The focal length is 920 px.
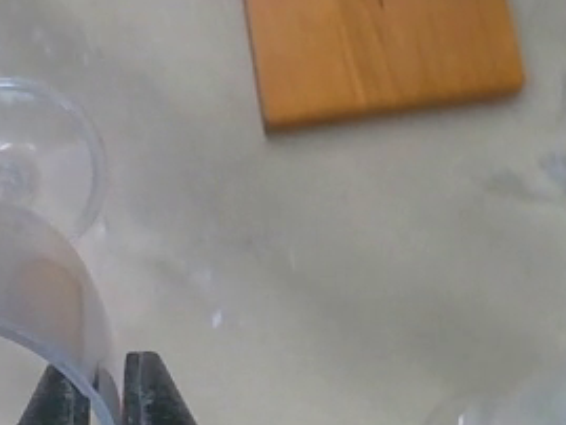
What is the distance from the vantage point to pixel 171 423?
4.22 inches

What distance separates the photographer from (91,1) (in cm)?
47.2

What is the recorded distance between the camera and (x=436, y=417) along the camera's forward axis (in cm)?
42.2

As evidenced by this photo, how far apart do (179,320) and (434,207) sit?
5.15 inches

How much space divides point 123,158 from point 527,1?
0.212m

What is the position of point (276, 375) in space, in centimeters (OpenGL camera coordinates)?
(-0.4, -7.5, -42.3)

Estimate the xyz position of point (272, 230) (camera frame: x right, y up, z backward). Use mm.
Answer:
(-7, -9, -442)

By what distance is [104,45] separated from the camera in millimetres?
466

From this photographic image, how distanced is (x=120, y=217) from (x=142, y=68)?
0.258 ft

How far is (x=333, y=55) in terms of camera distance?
44.6cm

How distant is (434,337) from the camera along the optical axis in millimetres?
432

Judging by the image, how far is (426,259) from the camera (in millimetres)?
442

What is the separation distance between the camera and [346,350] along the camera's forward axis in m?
0.428

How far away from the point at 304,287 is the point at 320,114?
3.17 inches

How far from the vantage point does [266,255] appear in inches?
17.29

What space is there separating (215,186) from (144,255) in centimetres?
4.8

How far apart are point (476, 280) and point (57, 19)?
0.801 ft

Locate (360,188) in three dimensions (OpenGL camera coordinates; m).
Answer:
(0.035, 0.011, -0.450)
